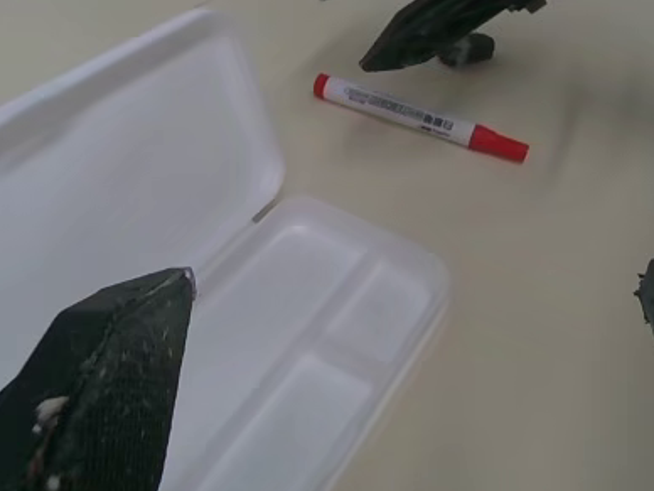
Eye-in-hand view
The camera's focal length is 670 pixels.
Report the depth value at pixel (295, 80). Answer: 0.393 m.
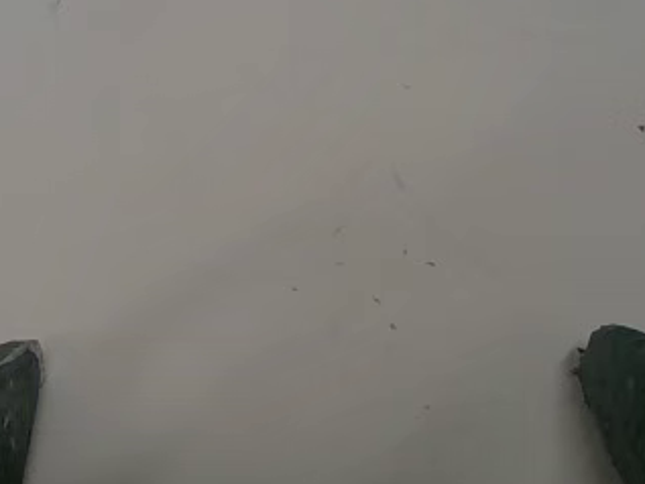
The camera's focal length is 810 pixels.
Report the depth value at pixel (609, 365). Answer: 0.095 m.
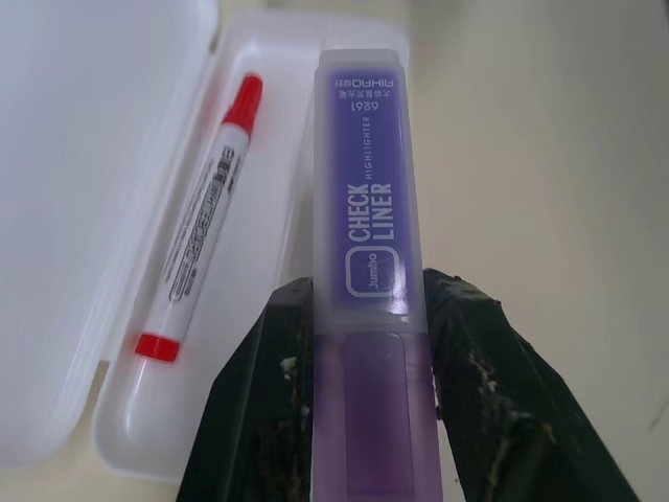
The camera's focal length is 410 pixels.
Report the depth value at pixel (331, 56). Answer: 0.106 m.
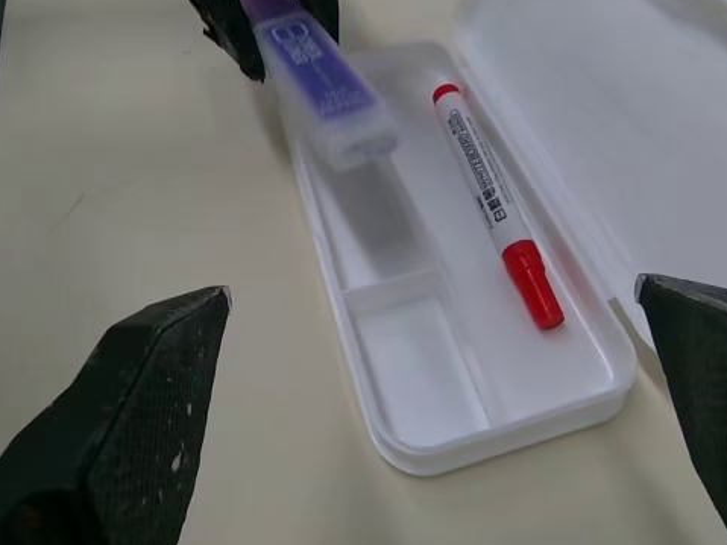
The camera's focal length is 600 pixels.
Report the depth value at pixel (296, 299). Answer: 0.227 m.
